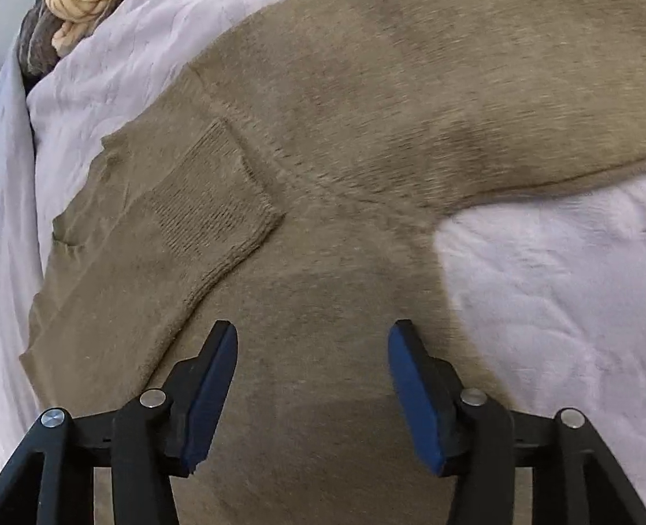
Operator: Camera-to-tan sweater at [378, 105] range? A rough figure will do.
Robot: ~152 millimetres
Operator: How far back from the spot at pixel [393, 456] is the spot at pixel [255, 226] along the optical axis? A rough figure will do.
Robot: ~46 millimetres
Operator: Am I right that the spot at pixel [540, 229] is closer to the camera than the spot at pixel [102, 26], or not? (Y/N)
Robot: Y
